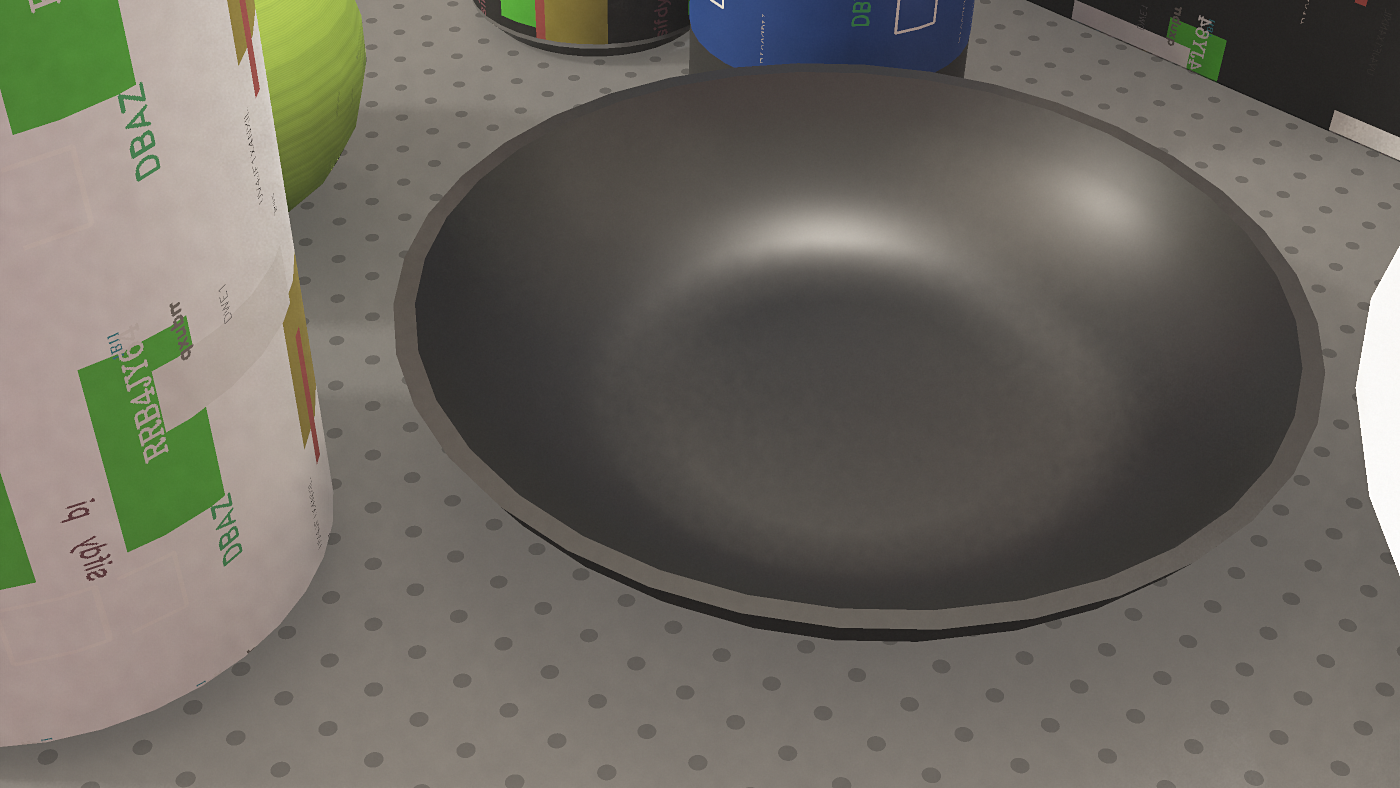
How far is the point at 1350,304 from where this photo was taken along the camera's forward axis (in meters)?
0.290

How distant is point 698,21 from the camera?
1.057ft

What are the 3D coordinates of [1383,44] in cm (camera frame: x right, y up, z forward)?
(12.5, 6.4, 31.6)

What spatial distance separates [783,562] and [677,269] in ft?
0.219

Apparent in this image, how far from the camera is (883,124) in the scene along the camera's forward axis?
294mm

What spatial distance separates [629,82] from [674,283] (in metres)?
0.075

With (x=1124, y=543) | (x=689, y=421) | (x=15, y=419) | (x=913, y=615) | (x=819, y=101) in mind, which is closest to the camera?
(x=15, y=419)

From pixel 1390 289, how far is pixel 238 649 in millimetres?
173

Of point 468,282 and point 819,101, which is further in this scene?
point 819,101

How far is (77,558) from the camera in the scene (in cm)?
19.2

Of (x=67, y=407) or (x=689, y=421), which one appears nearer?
(x=67, y=407)

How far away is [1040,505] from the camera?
24.5 cm

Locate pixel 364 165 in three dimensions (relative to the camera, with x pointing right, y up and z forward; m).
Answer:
(-0.062, 0.042, 0.317)

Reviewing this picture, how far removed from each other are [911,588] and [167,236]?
0.350ft

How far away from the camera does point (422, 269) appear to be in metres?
0.248

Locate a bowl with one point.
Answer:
(858, 350)

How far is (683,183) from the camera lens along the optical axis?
28.9 cm

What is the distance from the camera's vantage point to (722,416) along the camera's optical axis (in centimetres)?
25.9
